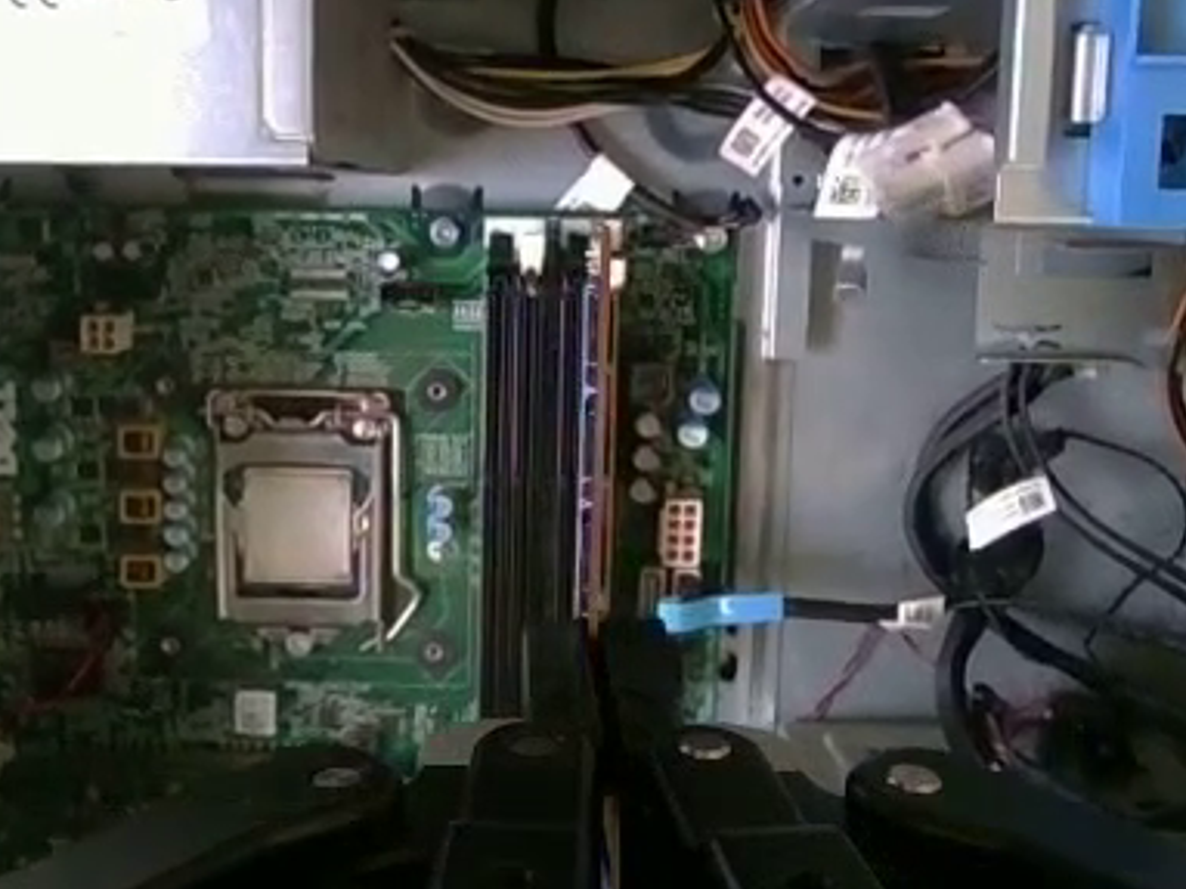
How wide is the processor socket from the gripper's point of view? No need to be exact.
~5 cm
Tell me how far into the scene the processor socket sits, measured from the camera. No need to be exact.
~34 cm
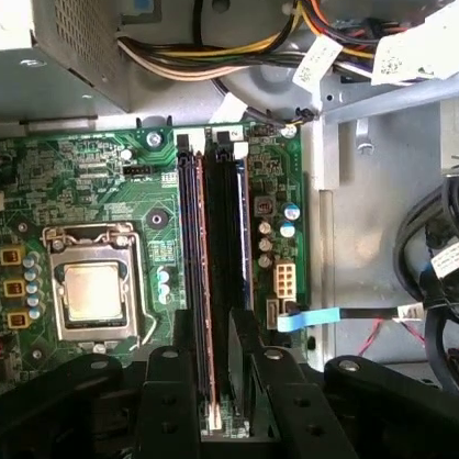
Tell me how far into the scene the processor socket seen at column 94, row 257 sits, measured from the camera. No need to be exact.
~24 cm
